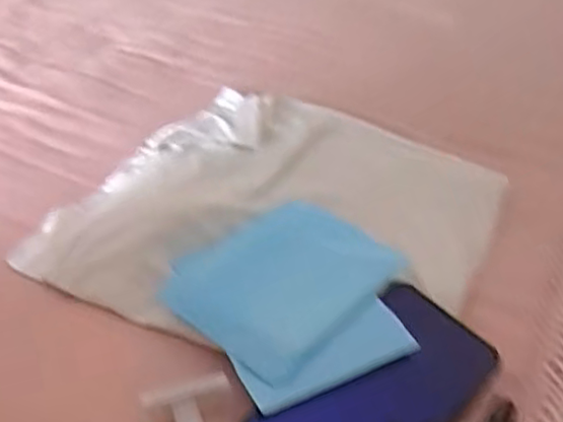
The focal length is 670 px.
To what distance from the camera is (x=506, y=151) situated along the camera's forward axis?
1.860ft

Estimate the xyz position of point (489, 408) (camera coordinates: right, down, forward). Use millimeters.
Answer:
(113, 107, 366)

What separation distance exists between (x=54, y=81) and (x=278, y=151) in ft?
0.859

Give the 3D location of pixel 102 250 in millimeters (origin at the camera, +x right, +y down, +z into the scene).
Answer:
(-113, 25, 428)

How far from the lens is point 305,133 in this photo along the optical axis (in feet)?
1.768

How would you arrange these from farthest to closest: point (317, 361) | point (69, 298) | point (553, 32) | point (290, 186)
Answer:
point (553, 32)
point (290, 186)
point (69, 298)
point (317, 361)

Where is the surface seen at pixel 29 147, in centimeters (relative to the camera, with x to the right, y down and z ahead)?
(-20.7, -5.2, 55.7)

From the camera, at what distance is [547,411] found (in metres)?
0.326

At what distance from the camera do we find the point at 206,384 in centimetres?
35.3

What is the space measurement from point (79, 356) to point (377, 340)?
0.551 ft

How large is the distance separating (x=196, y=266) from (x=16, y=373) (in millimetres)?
119

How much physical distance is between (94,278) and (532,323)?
0.268m

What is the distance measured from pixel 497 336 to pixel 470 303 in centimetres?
3.1

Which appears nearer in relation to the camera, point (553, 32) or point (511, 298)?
point (511, 298)

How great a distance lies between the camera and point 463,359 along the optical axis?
39.2cm

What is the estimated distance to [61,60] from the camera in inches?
26.92

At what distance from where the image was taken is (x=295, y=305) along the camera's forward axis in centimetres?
39.1

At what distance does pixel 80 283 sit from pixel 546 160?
1.255 feet

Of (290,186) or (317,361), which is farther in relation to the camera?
(290,186)

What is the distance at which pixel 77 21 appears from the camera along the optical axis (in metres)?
0.756

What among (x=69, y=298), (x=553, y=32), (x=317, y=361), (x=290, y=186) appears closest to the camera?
(x=317, y=361)

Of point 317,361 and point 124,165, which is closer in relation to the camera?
point 317,361

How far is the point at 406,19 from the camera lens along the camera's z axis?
0.765 meters
